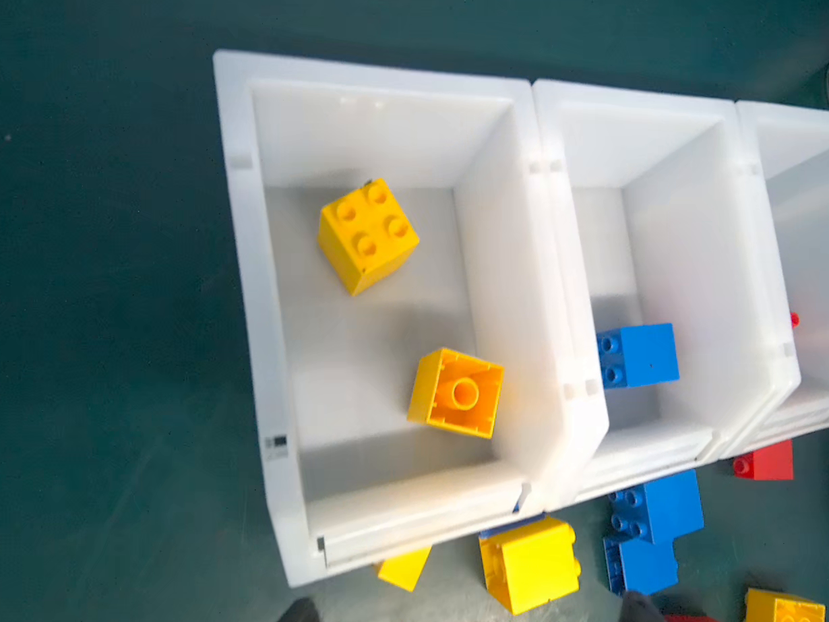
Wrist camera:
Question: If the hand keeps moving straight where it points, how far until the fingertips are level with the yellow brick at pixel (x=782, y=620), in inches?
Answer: 4.8in

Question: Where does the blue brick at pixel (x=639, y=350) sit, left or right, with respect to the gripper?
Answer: Right

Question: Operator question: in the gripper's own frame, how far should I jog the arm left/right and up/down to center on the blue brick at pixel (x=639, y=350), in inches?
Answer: Right 3.9in / down 1.2in

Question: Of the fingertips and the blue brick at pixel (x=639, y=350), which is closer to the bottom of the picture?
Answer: The fingertips

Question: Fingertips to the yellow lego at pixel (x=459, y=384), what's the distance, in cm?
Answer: 12.1cm

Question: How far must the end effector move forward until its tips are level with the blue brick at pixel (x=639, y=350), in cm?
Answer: 16.2cm

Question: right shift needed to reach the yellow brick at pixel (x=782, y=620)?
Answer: Yes

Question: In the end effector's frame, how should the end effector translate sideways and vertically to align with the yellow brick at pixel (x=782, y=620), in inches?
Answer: Right 8.1in / down 7.6in

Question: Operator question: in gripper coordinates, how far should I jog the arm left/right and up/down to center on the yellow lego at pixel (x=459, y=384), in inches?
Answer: Left 0.1in / down 0.9in

